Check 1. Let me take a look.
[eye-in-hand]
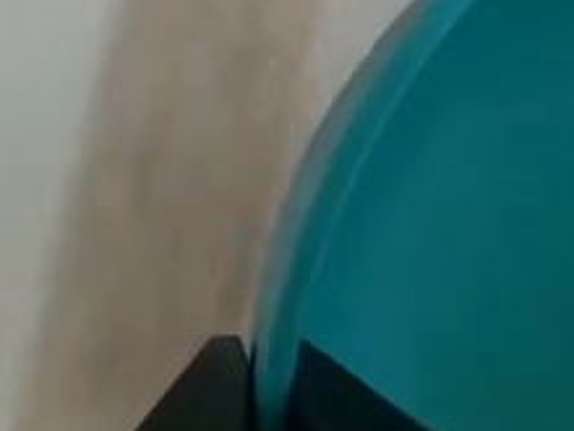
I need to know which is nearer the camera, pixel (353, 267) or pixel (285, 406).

pixel (285, 406)

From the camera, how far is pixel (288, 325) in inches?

3.6

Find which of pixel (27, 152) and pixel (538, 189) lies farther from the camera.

pixel (27, 152)

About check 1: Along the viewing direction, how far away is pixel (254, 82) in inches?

7.7

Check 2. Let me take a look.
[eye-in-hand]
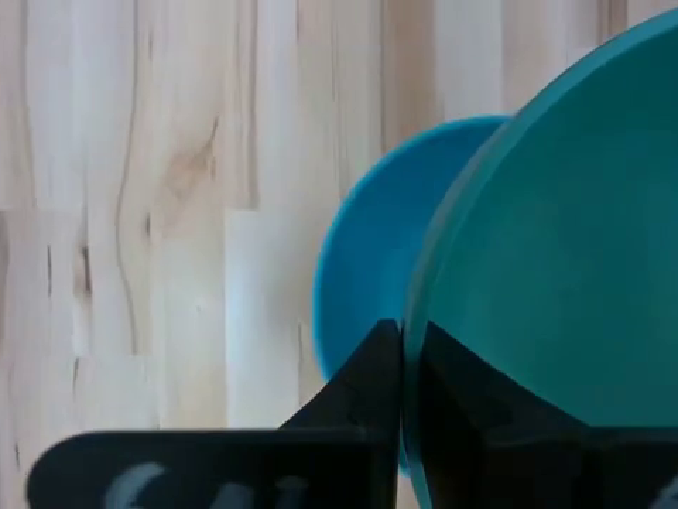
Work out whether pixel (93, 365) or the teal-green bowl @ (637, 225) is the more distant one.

pixel (93, 365)

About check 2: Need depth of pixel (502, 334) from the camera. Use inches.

4.8

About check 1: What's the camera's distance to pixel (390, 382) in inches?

4.8

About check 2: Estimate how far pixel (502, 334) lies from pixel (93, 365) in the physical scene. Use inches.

9.7

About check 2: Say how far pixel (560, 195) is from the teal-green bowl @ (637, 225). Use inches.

1.0

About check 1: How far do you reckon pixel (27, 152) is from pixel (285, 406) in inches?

4.3

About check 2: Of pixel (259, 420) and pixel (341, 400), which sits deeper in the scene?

pixel (259, 420)

